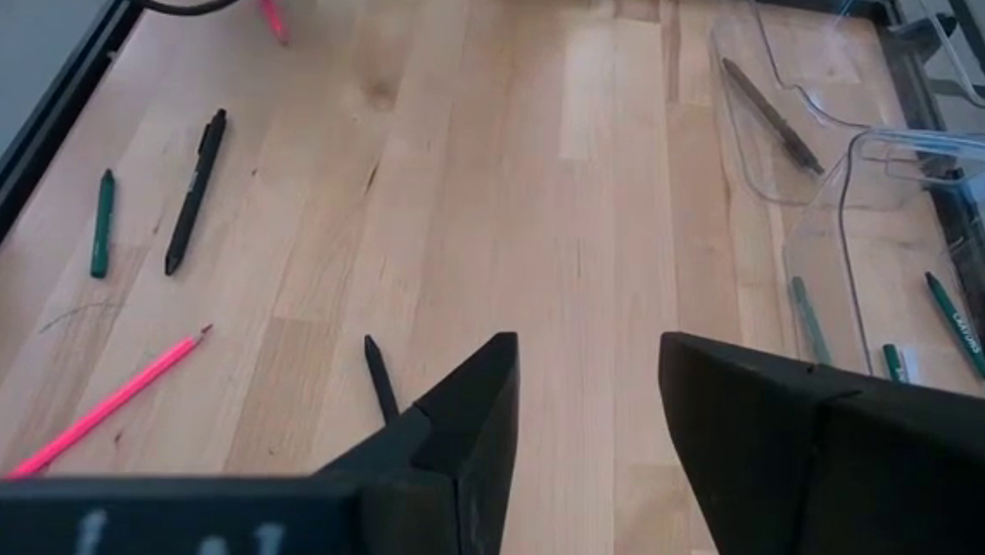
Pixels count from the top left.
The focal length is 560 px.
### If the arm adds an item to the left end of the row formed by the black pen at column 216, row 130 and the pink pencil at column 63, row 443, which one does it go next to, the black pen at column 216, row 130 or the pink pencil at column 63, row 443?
the pink pencil

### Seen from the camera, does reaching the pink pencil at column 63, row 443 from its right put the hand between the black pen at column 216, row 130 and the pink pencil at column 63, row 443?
yes

